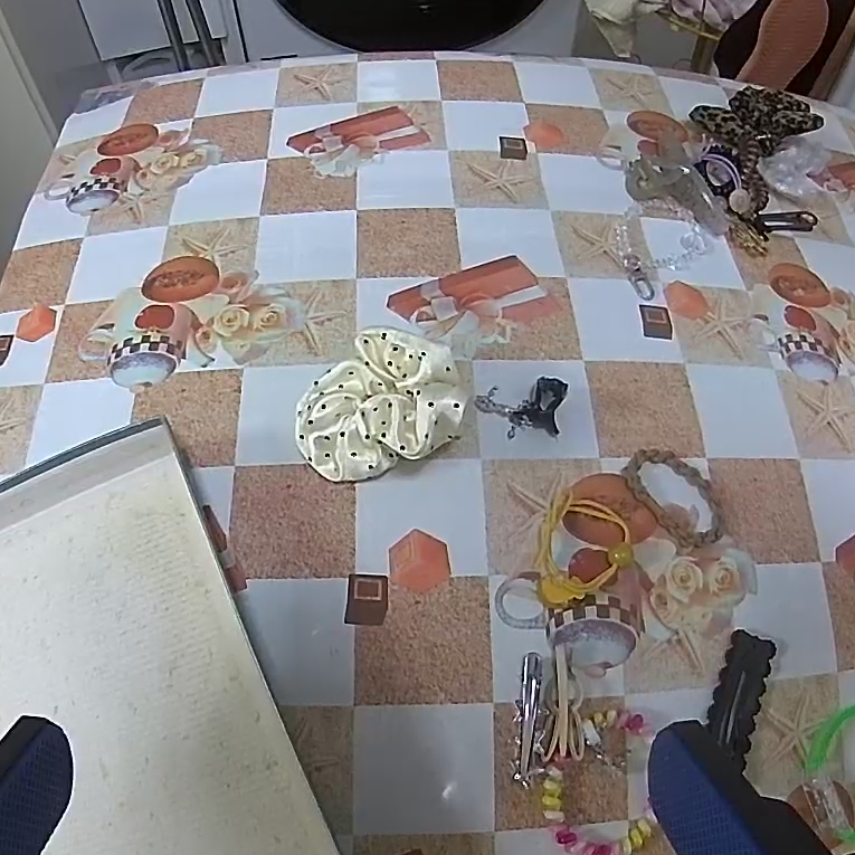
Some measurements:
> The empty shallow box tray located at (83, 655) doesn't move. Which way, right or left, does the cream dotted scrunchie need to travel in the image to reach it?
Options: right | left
left
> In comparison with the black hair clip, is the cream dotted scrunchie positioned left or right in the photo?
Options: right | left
left
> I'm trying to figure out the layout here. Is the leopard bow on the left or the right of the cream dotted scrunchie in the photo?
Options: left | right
right
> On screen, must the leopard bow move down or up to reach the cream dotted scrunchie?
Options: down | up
down
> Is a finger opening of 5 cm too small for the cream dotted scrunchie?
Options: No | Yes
Yes
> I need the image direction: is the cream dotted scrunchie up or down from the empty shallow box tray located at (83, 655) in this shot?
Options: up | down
up
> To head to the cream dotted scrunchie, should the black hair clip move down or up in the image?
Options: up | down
up
